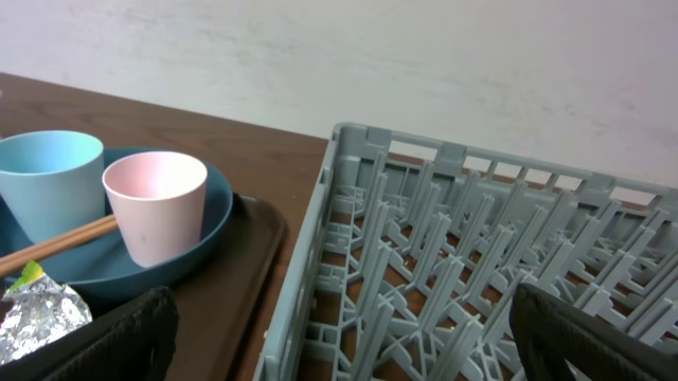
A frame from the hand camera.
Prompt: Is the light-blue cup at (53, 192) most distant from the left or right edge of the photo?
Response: right

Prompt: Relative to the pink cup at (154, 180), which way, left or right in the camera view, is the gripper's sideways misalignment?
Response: right

